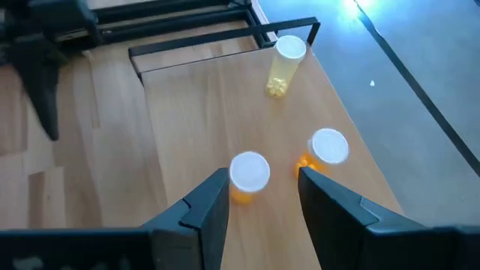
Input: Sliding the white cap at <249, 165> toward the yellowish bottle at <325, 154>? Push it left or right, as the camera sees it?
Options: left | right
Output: right
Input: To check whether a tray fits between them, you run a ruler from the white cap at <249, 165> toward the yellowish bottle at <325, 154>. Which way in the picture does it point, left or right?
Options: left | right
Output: right
